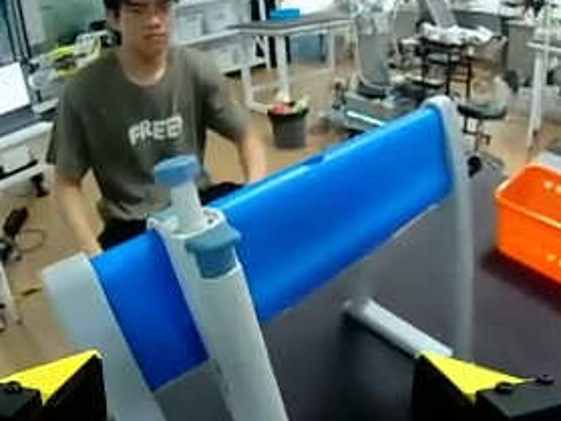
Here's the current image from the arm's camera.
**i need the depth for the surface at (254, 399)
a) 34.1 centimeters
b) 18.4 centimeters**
b)

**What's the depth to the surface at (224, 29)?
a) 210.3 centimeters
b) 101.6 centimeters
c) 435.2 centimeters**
c)

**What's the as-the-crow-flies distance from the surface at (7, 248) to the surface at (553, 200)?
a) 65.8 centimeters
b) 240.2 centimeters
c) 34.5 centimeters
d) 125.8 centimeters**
b)

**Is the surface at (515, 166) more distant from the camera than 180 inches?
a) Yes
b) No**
b)

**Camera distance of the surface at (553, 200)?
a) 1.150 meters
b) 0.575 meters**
b)

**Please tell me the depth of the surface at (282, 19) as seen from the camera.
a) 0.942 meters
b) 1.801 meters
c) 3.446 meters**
c)

